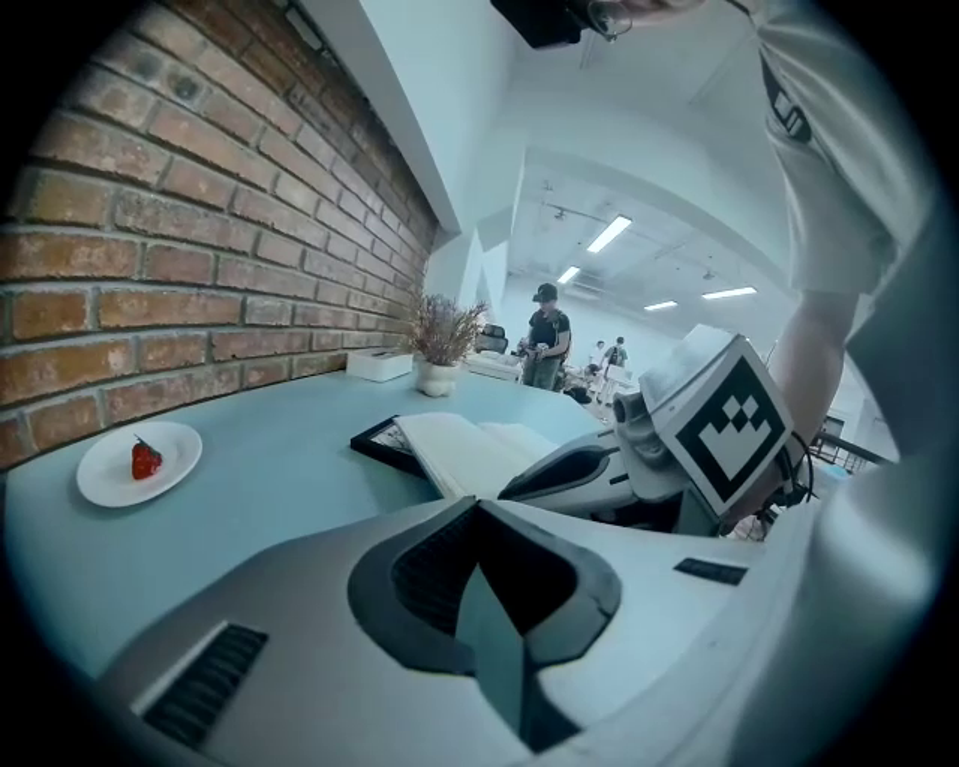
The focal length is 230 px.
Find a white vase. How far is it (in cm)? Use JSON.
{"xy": [438, 379], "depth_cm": 54.8}
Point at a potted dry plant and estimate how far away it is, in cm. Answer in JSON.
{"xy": [444, 331], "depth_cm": 51.3}
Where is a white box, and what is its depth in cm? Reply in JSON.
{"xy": [378, 366], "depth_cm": 56.1}
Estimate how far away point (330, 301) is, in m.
0.489
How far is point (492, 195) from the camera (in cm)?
91.5
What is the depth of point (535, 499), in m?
0.140
